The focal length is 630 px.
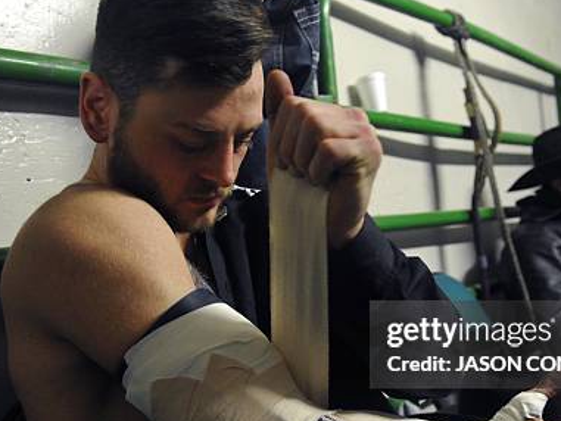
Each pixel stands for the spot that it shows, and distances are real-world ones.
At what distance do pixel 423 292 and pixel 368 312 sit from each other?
0.11m

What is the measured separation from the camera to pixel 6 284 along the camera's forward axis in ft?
2.15

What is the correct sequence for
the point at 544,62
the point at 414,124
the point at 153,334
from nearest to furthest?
the point at 153,334
the point at 414,124
the point at 544,62

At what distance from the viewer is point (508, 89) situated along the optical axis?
8.31 ft

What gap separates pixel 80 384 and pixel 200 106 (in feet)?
1.04

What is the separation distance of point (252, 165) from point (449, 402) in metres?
0.70

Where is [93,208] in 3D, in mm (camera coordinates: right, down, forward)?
(-189, -2, 638)

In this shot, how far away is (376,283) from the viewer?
0.84 meters

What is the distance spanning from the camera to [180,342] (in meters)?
0.55

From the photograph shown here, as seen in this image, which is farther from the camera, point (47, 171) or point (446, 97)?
point (446, 97)

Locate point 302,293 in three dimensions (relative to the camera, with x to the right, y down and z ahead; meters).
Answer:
(0.02, 0.08, 0.63)

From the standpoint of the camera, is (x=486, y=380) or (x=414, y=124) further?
(x=414, y=124)

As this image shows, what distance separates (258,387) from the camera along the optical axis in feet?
1.86

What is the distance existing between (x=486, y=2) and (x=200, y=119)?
199 centimetres

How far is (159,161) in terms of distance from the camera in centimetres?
71

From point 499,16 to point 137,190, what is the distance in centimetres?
214

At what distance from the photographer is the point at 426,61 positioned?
6.45ft

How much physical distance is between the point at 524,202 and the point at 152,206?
154 cm

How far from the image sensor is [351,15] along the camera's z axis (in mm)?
1644

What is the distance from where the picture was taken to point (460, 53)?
1869 millimetres

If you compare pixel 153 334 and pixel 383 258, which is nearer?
pixel 153 334

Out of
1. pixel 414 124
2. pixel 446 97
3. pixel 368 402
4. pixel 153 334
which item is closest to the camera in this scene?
pixel 153 334

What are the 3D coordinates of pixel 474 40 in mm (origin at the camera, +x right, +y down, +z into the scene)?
(664, -580, 2175)
